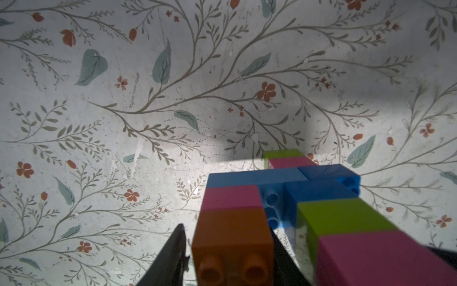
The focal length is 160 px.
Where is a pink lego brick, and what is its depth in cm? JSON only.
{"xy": [241, 197], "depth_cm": 8.5}
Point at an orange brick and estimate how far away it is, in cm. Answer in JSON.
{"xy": [232, 243], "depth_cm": 6.0}
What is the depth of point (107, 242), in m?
0.179
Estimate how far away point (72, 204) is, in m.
0.167
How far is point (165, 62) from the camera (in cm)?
13.4
